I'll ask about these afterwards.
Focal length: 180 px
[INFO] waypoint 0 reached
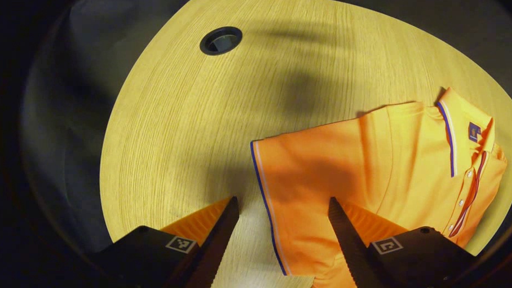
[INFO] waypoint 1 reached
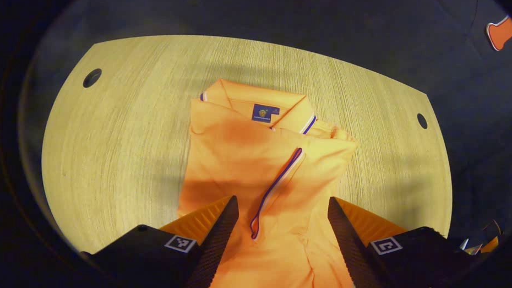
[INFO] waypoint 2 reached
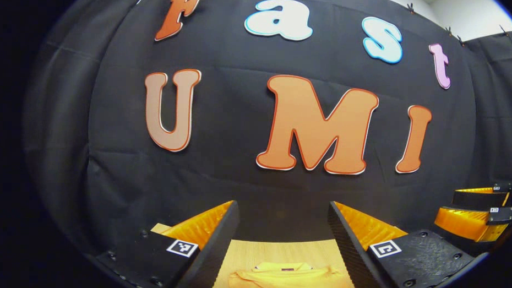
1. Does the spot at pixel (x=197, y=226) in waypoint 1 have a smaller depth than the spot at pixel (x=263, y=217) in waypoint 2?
yes
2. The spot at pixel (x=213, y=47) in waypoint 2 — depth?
0.51 m
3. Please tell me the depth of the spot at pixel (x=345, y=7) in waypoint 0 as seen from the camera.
0.17 m
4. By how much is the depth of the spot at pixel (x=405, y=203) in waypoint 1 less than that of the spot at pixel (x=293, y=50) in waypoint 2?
0.21 m
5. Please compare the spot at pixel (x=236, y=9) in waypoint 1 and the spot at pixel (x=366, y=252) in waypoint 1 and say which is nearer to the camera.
the spot at pixel (x=366, y=252) in waypoint 1
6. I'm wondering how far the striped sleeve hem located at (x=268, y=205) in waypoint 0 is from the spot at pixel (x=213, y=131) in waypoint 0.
0.10 m
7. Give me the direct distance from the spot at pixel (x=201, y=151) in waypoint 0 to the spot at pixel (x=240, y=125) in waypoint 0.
0.05 m
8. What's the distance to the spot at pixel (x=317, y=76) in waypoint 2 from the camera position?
0.47 m
